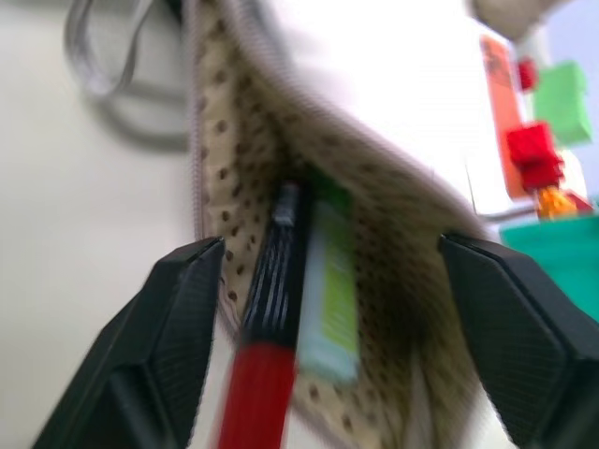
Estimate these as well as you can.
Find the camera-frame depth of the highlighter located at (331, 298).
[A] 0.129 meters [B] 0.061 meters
[A]
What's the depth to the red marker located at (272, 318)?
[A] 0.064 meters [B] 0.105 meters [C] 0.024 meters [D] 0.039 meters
[B]
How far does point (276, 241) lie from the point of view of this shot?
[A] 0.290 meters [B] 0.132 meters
[B]
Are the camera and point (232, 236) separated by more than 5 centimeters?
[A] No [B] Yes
[B]
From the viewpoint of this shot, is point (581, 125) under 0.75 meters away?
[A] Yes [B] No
[A]
